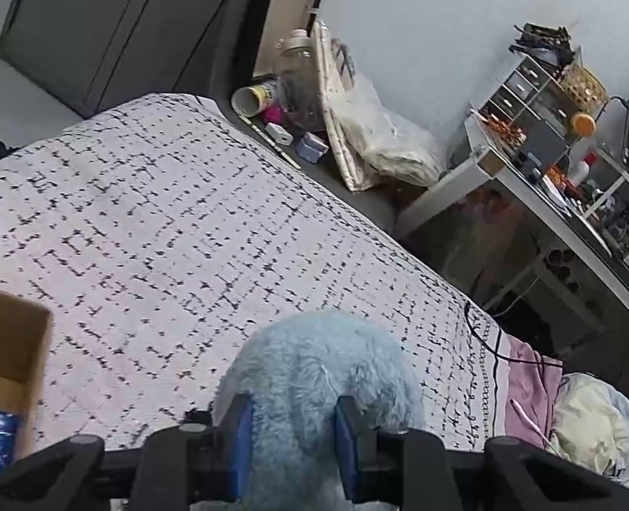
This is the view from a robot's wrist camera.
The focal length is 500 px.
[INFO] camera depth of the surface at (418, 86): 45.9 inches
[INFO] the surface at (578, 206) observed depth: 39.1 inches
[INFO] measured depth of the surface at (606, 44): 38.8 inches
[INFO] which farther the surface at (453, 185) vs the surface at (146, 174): The surface at (453, 185)
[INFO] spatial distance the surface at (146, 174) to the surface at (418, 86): 31.8 inches
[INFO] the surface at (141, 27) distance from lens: 49.7 inches
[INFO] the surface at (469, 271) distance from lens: 45.8 inches
